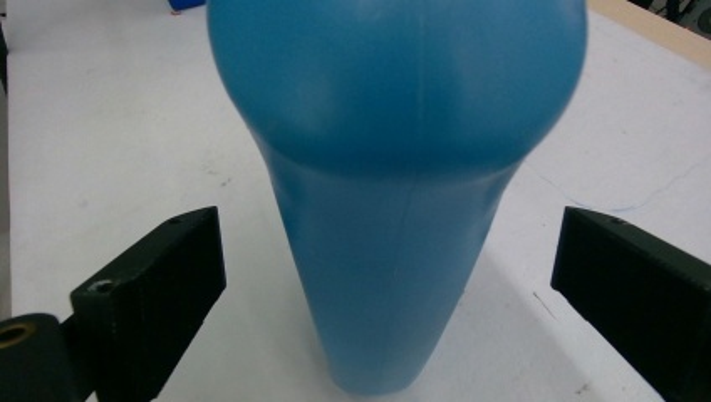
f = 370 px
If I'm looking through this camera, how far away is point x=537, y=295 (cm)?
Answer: 18.8 cm
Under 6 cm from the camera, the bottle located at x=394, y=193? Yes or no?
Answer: Yes
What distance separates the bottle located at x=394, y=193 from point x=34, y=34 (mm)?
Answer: 448 mm
